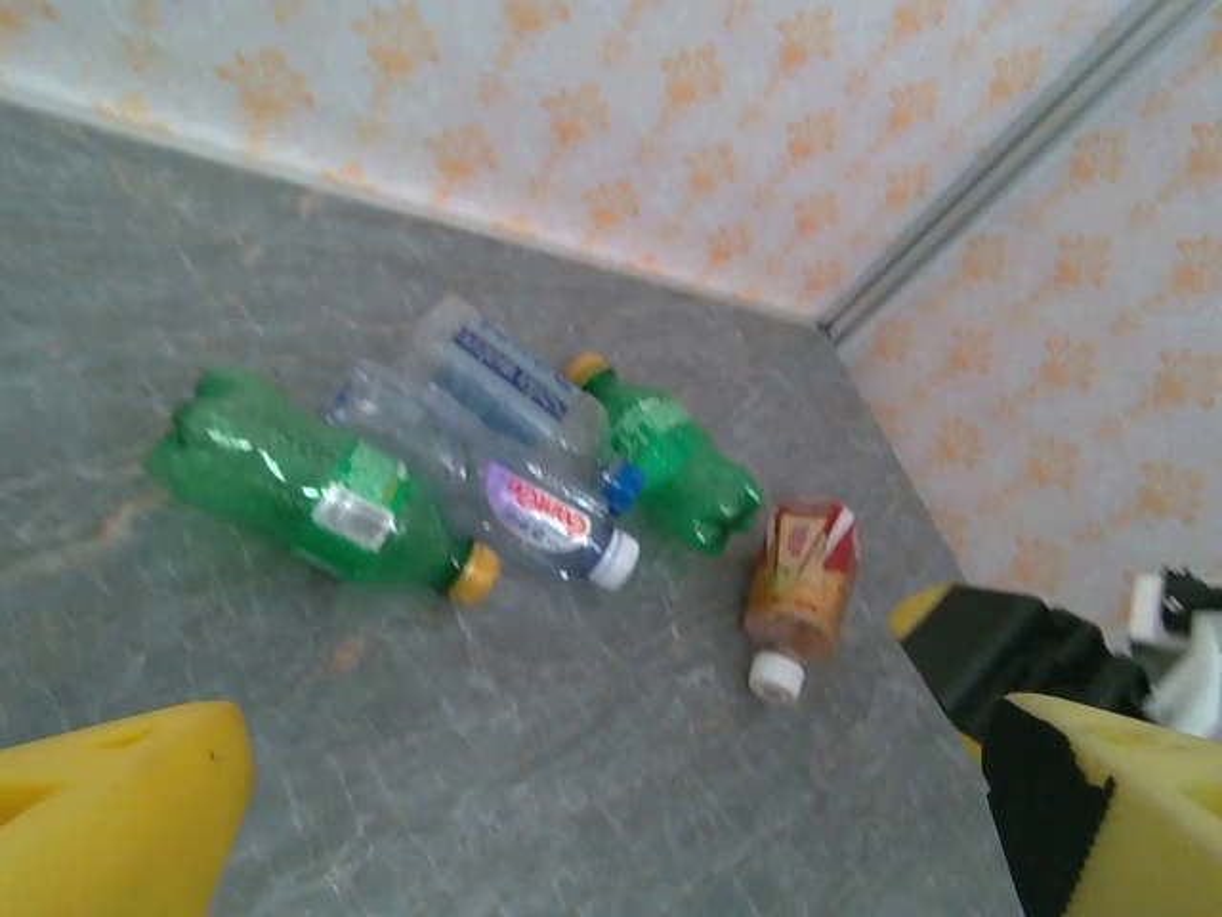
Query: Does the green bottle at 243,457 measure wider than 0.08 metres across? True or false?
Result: false
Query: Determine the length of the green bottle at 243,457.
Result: 0.157 metres
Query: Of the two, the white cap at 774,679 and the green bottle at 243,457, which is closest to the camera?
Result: the green bottle
